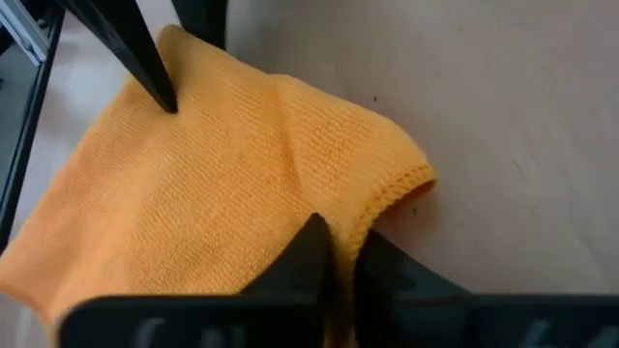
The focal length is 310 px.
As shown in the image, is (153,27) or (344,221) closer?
(344,221)

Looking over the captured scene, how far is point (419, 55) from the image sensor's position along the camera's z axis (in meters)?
0.119

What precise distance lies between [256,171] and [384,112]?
0.057 m

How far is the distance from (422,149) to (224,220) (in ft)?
0.273

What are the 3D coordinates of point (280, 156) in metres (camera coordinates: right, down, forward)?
(-0.013, -0.007, 0.127)

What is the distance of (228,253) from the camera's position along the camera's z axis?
0.417 ft

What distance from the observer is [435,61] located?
11.5 centimetres

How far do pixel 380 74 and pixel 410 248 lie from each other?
0.223ft

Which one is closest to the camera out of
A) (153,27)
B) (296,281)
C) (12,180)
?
(296,281)

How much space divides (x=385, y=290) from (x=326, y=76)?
3.89 inches

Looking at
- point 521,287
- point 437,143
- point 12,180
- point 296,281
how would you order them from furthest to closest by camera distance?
point 12,180 → point 437,143 → point 521,287 → point 296,281

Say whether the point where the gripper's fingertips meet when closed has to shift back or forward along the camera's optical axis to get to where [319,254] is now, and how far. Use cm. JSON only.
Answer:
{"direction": "back", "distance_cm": 3.6}

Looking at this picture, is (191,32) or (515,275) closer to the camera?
(515,275)

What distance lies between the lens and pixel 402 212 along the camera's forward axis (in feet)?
0.339

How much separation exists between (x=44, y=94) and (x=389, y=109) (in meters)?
0.333

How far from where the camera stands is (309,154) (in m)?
0.113

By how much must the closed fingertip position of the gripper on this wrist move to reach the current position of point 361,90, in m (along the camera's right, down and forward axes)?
(0.010, -0.052, 0.017)

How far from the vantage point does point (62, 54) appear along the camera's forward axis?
11.92 inches

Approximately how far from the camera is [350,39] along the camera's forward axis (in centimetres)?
13.7

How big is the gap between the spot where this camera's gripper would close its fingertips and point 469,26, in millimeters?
86

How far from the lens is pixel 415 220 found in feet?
0.330

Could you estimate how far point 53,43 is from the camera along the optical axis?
325mm

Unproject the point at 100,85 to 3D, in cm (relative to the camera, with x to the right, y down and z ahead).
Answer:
(-16.6, -7.0, 24.4)

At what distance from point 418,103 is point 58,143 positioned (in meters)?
0.273

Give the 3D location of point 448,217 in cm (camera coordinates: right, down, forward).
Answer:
(4.2, 1.3, 9.6)

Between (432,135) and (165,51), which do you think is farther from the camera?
(165,51)

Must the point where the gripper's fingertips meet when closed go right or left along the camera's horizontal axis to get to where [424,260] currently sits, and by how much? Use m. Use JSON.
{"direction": "right", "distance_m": 0.024}
